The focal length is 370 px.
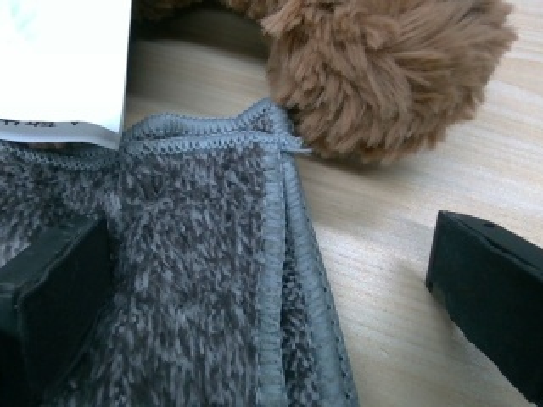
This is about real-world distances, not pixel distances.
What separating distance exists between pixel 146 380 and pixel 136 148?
0.060 meters

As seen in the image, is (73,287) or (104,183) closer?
(73,287)

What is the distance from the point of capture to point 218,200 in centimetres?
9.4

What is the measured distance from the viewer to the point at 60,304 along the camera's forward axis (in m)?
0.059

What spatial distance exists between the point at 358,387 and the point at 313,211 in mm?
49

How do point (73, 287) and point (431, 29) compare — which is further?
point (431, 29)

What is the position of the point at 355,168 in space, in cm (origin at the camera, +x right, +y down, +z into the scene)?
(2.7, -1.1, 12.2)

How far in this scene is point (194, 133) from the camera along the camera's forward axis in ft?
0.343

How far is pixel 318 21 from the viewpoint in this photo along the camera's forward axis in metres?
0.091

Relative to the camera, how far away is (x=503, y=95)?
5.52 inches

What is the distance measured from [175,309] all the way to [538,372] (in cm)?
6.8

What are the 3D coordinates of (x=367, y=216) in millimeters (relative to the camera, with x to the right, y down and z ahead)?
(28, 4, 114)

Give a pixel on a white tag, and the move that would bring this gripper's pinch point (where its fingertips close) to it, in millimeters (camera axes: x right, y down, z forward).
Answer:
[38,65], offset (-54, -40, -30)

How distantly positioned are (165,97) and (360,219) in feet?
0.269

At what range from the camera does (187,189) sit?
0.096 m

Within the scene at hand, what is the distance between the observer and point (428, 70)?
86 millimetres

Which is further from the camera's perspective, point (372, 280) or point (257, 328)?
point (372, 280)

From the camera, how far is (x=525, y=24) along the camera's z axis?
16.1 cm
